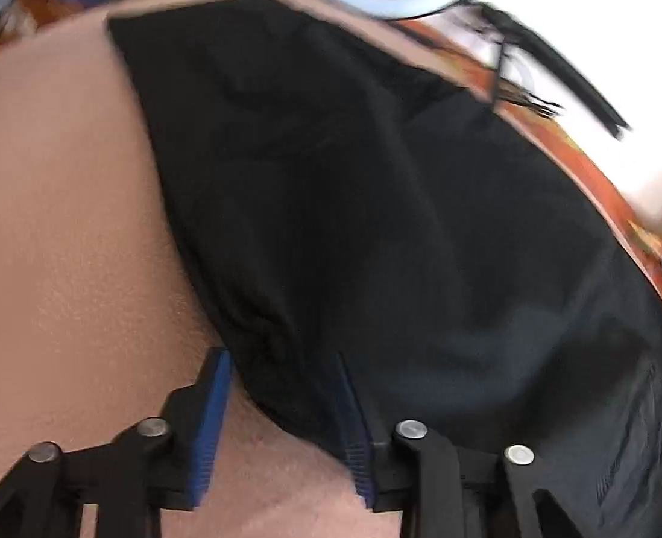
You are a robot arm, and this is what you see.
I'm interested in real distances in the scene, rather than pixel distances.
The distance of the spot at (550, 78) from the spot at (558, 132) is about 0.060 m.
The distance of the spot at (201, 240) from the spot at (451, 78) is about 0.308 m.
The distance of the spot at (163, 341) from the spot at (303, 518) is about 0.097 m.
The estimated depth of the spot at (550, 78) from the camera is 0.320 m.
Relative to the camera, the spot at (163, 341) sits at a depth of 0.149 m.
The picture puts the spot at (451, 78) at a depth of 0.331 m.
